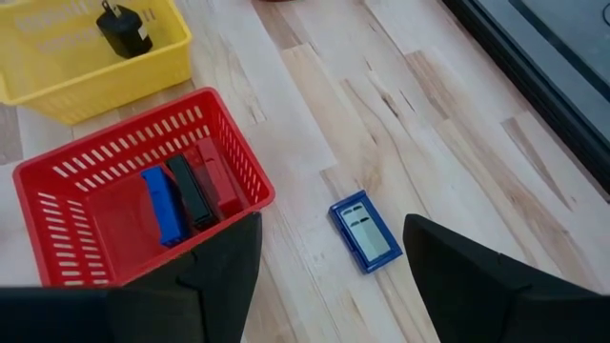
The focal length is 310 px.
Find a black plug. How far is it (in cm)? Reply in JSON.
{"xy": [121, 28], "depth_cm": 29.4}
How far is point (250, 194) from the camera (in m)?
0.263
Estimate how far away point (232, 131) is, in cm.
24.2
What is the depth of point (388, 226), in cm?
27.4
